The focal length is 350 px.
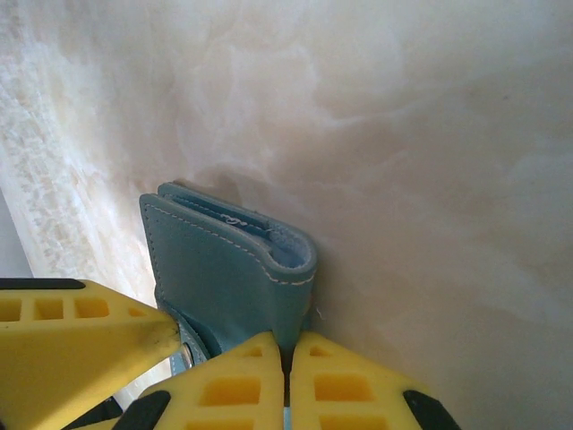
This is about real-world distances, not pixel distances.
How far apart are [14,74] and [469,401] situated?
1.035 feet

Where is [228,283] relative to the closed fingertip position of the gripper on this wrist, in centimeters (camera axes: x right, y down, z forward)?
(-1.6, -1.8, 0.1)

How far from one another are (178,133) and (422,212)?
8.5 cm

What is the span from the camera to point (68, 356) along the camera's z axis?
10.8 centimetres

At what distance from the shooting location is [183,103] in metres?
0.11

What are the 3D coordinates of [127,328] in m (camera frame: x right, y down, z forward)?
(-0.052, 0.036, 0.114)

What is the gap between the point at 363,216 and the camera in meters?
0.08

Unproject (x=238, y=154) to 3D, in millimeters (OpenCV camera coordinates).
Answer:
(-14, -18, 100)

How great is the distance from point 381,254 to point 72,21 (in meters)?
0.16

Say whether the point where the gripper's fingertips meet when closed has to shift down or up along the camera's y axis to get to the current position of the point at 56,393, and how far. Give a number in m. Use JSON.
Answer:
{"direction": "down", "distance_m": 0.021}

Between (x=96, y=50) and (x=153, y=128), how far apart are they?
0.05 meters

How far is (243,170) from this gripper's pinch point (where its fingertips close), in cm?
5.1

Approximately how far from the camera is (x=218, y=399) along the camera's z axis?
7.2 centimetres

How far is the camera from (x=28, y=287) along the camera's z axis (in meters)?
0.11

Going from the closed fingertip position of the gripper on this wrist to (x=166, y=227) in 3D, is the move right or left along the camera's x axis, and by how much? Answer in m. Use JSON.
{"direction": "left", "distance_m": 0.039}

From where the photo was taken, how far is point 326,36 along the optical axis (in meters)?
0.07

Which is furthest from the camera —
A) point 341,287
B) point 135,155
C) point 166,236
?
point 135,155

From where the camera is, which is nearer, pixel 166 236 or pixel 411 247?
pixel 411 247

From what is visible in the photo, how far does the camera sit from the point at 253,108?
0.294 feet

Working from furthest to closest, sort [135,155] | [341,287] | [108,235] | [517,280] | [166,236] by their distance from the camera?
[108,235] → [135,155] → [166,236] → [341,287] → [517,280]

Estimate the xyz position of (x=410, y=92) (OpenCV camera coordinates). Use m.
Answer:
(0.022, -0.022, 0.061)

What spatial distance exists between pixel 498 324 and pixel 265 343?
49 millimetres

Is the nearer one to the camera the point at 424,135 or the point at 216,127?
the point at 424,135

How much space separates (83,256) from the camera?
270mm

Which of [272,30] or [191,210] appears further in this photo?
[191,210]

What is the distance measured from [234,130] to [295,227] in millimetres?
32

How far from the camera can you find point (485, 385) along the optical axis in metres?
0.07
